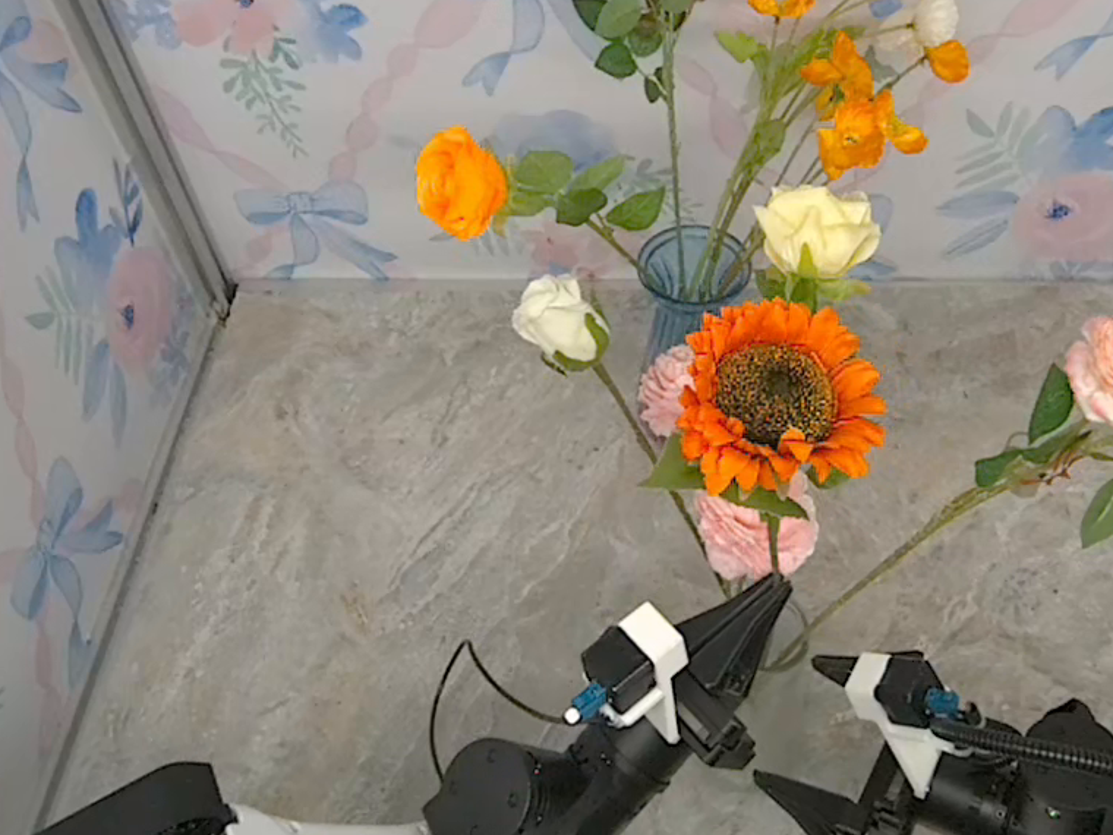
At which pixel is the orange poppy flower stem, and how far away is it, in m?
(858, 122), 0.834 m
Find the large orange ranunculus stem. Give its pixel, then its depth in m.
(467, 192), 0.720 m
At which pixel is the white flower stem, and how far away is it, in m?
(926, 8), 0.864 m
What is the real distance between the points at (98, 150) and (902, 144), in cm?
76.2
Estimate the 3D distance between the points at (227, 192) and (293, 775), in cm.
62.2
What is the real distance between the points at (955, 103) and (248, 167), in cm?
73.2
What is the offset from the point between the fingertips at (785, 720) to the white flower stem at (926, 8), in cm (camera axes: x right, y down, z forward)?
12.3, -52.8, 11.8
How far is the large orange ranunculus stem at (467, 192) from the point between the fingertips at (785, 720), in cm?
41.4
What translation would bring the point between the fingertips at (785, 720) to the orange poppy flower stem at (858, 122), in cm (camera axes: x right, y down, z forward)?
6.5, -43.0, 8.8
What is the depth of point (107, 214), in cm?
105.6
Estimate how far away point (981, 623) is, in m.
0.98
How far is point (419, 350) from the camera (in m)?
1.18
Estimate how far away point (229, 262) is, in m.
1.25
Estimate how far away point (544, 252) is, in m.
1.23
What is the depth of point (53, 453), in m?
0.96
